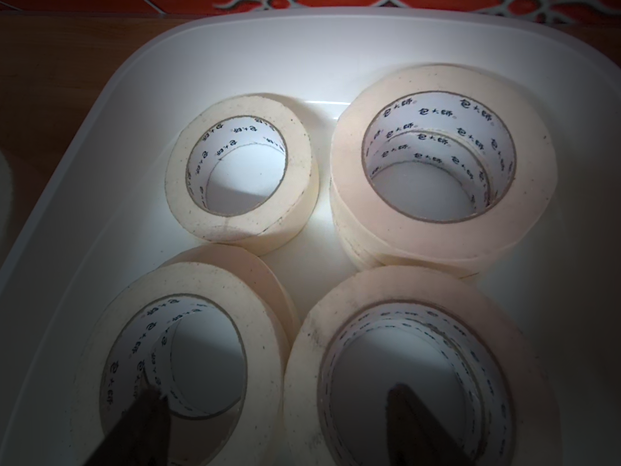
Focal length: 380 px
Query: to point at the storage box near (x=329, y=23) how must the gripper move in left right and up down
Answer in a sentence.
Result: The gripper is lined up with the storage box near (x=329, y=23) once it moves 0.037 m right and 0.064 m up.
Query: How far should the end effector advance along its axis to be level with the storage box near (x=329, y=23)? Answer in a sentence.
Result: In the pointing direction, the distance still to close between the jaws and the storage box near (x=329, y=23) is 0.227 m.
